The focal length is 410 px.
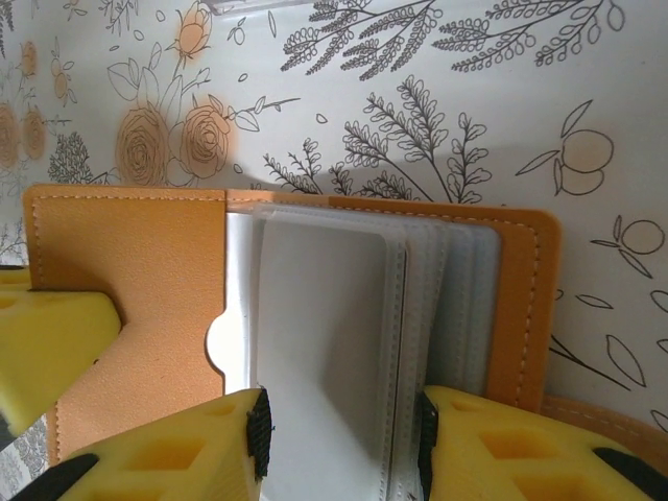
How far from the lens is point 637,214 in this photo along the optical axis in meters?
0.080

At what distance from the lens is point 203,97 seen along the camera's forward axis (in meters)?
0.146

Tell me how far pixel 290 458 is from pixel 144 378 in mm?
61

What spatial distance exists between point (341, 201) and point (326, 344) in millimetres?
37

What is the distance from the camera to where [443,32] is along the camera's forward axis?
0.320 feet

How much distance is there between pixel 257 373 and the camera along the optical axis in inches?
4.64

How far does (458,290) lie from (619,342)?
3.6 centimetres

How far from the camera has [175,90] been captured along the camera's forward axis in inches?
6.09

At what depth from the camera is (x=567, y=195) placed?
0.285ft

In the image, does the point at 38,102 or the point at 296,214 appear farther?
the point at 38,102

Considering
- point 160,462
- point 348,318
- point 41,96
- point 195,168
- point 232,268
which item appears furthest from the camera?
point 41,96

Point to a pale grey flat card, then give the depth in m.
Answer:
(325,334), 0.096 m

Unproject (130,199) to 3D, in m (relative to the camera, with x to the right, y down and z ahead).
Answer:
(-0.063, -0.015, 0.125)

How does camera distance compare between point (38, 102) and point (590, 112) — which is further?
point (38, 102)

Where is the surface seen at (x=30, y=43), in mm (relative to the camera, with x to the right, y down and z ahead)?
(-165, -111, 217)

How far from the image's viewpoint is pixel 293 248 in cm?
10.2

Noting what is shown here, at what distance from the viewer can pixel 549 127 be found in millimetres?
87

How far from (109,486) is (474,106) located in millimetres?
100
